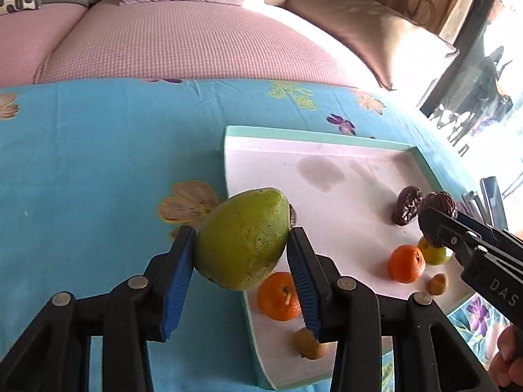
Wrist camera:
5.3 centimeters of clearance, enough for the green fruit at pixel (242, 239)?
[A] Yes
[B] No
A
Estimate the true distance between the dark wrinkled fruit at pixel (405, 210) and the blue flowered cloth at pixel (24, 194).
[A] 39.1 centimeters
[B] 19.2 centimeters
A
What is the length of the green fruit at pixel (242, 239) at its widest or tallest, whichever is longer?
[A] 2.8 centimeters
[B] 14.8 centimeters
[C] 4.9 centimeters
[D] 8.5 centimeters
C
Which is the far one, the dark wrinkled fruit at pixel (405, 210) or the blue flowered cloth?
[A] the blue flowered cloth
[B] the dark wrinkled fruit
B
